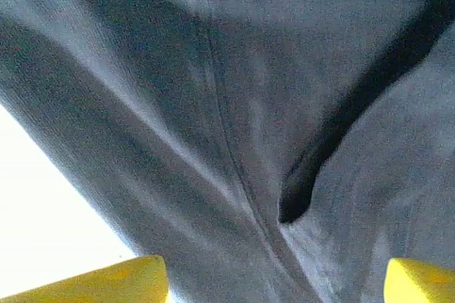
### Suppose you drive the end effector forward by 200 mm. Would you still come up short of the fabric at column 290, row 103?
No

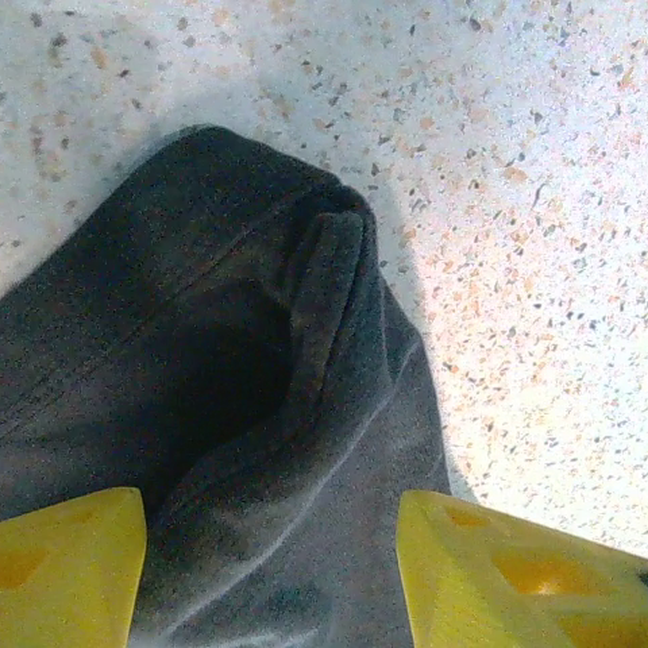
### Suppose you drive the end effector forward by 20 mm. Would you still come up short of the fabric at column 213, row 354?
Yes

